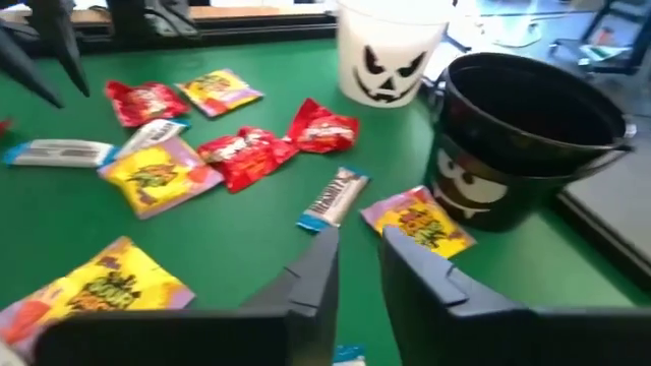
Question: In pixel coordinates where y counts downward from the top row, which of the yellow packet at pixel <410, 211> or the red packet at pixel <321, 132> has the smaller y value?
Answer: The red packet

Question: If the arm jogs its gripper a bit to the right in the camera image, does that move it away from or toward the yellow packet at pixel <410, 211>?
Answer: Toward

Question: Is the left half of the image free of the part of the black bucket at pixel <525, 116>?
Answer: Yes

